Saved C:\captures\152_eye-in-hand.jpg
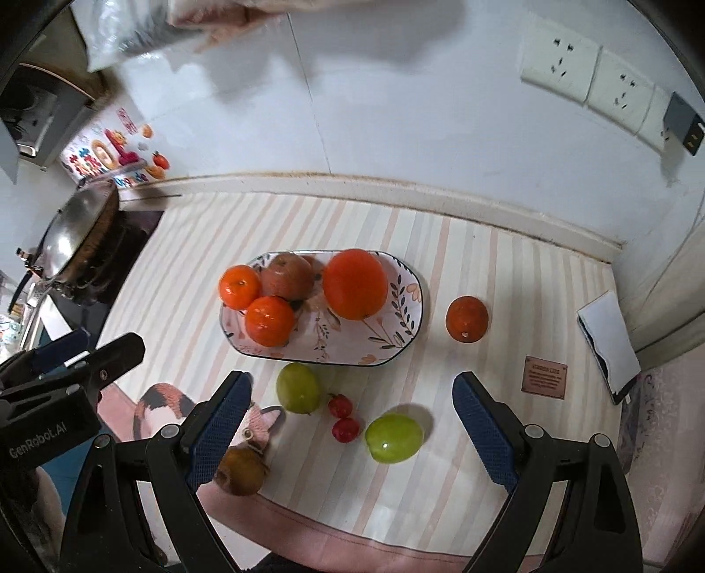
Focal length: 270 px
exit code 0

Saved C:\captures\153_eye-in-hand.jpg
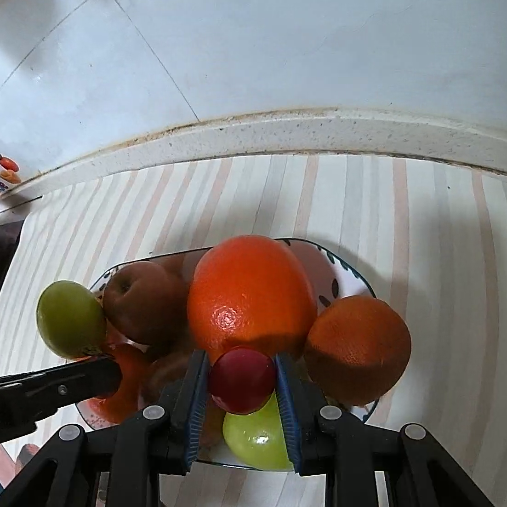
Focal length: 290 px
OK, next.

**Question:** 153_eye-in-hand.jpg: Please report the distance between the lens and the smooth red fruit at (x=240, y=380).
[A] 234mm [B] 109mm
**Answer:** [B]

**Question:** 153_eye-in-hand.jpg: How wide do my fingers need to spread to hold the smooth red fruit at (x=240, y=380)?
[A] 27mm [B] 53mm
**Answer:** [A]

